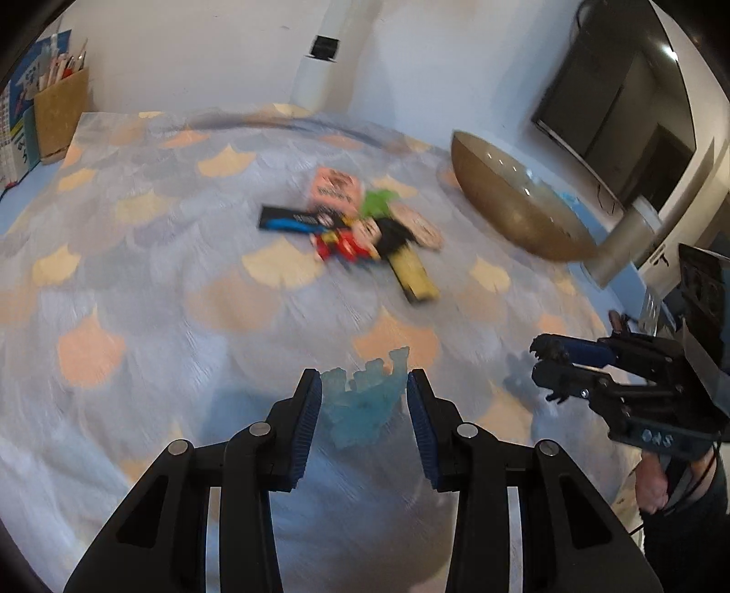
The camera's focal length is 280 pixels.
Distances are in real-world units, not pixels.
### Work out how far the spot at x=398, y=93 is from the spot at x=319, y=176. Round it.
27 cm

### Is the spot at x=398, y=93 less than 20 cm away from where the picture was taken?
no

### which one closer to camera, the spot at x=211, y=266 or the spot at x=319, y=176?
the spot at x=211, y=266

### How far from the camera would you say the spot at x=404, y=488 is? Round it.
12 cm

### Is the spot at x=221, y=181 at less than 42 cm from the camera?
yes

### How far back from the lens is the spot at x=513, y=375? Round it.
18 cm

